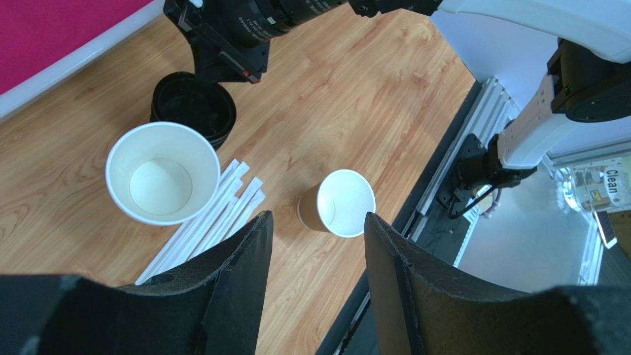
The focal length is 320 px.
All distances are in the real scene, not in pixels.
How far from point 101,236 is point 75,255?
0.097 feet

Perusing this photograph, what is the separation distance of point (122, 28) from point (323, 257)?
375 mm

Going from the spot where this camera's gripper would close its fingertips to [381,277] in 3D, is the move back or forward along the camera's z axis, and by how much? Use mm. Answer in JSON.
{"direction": "back", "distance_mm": 42}

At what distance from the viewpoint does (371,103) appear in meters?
0.59

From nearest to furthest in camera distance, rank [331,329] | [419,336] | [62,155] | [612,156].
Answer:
[419,336]
[62,155]
[331,329]
[612,156]

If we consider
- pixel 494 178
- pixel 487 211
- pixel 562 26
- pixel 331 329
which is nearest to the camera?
pixel 562 26

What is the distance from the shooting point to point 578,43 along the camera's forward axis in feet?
0.87

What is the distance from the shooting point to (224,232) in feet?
1.38

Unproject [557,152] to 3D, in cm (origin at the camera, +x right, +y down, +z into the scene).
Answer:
(63.9, -7.7, 85.2)

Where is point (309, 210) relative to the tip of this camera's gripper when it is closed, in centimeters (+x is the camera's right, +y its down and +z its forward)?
(-1.3, 2.1, 27.7)

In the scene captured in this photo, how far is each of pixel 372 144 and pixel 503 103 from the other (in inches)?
17.76

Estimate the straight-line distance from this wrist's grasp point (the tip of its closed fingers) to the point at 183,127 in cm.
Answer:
18.5

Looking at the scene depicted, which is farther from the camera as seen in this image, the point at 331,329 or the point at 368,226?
the point at 331,329

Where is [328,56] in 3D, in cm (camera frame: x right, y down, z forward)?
(1.5, -21.7, 56.2)

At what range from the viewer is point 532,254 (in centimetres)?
73.3

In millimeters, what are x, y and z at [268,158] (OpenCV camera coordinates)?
(-76, -33, 472)

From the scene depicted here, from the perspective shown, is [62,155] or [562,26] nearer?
[562,26]

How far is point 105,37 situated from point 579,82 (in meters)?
0.46

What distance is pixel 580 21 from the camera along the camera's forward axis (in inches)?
9.52

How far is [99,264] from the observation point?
1.153 ft

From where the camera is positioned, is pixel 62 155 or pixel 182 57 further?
pixel 182 57

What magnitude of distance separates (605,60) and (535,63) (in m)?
0.53

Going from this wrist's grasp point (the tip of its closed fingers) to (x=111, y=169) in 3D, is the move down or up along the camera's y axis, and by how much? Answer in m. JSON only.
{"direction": "up", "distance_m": 0.028}

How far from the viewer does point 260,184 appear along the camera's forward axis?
1.500 feet

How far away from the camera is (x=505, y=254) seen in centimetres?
68.6

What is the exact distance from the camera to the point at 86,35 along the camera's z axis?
307 mm

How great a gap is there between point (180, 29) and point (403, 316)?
0.29 m
